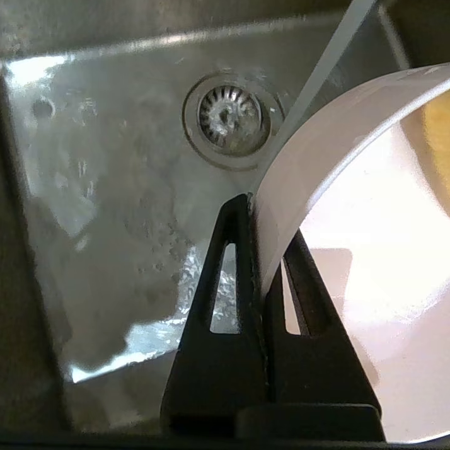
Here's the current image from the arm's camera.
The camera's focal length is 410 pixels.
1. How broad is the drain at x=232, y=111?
9.8 centimeters
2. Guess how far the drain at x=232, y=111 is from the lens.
45.0 centimeters
